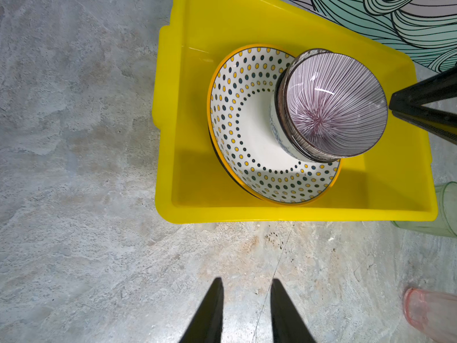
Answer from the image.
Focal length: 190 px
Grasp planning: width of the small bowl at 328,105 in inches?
5.0 in
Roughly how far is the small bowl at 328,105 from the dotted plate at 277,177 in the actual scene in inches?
4.3 in
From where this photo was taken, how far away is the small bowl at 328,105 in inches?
9.6 in
